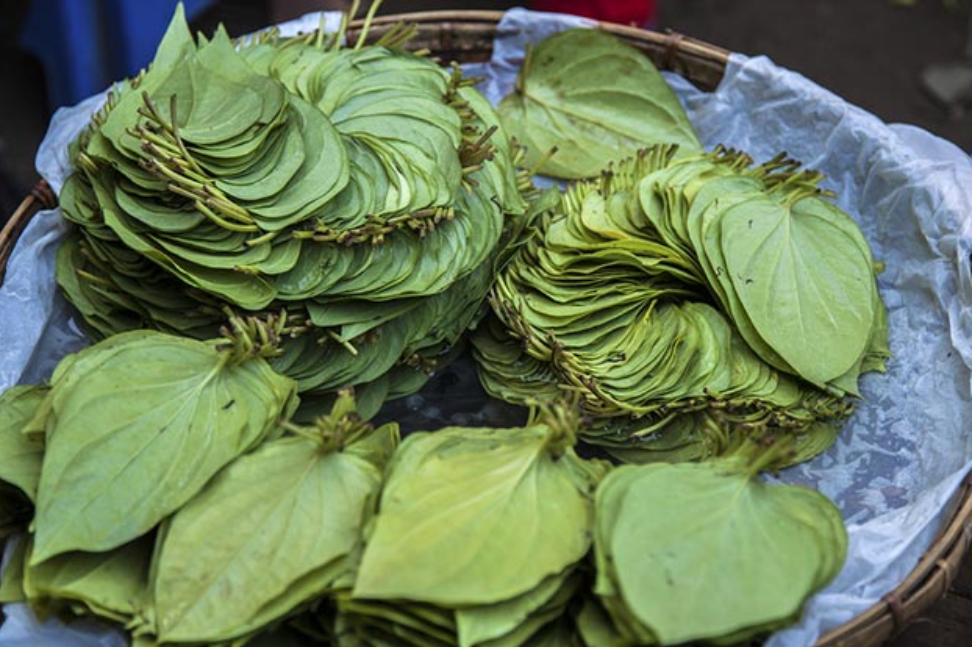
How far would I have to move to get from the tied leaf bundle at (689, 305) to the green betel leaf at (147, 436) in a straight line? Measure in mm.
326 millimeters
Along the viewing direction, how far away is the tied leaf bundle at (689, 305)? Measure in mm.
1034 millimeters
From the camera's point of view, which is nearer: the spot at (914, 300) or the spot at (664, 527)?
the spot at (664, 527)
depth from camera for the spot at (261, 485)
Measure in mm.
870 millimeters
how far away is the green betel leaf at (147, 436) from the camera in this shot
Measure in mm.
877 millimeters
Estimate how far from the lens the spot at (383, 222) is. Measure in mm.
964 millimeters
